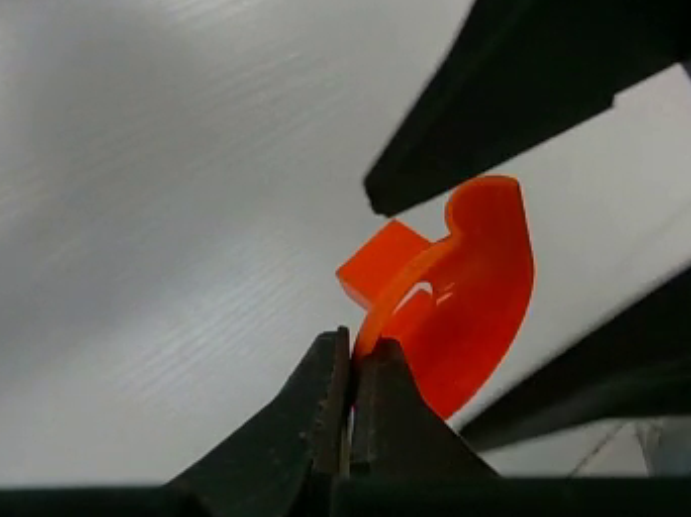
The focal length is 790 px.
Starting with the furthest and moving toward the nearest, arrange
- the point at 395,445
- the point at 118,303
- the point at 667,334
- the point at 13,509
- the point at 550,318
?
the point at 550,318
the point at 118,303
the point at 667,334
the point at 395,445
the point at 13,509

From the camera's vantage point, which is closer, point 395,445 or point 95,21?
point 395,445

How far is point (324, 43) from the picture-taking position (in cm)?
35.4

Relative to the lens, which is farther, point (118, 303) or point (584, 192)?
point (584, 192)

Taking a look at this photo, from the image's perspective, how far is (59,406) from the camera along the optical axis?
1.038 feet

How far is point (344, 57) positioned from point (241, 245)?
98 mm

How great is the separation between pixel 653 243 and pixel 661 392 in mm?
401

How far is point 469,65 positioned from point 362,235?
238 mm

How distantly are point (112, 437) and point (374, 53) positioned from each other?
0.672ft

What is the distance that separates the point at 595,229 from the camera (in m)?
0.47

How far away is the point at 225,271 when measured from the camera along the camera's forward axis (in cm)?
34.5

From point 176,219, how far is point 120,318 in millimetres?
46

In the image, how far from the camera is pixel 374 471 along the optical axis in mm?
82

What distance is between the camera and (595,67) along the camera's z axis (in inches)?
6.08

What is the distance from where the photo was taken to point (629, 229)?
1.615 ft

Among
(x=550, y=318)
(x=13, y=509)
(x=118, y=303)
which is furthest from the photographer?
(x=550, y=318)

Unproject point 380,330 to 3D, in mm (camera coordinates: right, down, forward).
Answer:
(6, 13, 139)

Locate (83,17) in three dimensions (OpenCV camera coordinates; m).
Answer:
(-0.097, -0.090, 0.299)

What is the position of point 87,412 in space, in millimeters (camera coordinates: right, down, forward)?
(-102, 62, 323)

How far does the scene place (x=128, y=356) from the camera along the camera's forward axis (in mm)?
328

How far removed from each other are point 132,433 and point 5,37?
0.16 m

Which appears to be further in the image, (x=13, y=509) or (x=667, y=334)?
(x=667, y=334)

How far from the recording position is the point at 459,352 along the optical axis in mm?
158
